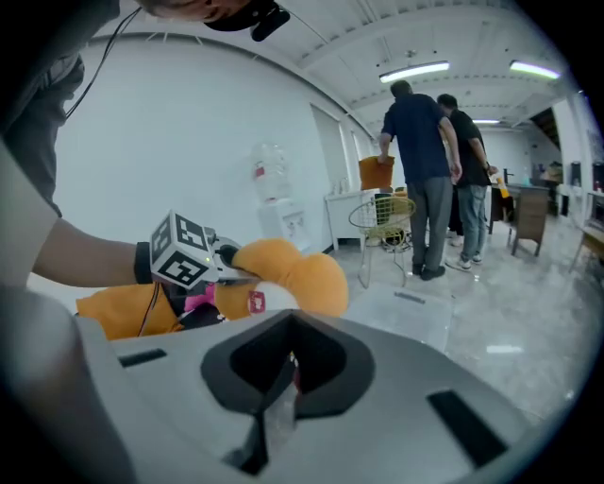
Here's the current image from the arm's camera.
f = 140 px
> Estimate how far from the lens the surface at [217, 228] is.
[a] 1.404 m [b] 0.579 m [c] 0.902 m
c
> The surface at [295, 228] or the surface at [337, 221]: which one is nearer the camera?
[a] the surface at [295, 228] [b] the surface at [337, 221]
a
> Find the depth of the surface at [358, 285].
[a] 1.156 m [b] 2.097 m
a
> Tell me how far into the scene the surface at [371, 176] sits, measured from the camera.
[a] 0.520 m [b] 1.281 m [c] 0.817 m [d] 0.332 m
b
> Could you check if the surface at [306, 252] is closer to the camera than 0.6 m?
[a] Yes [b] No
b
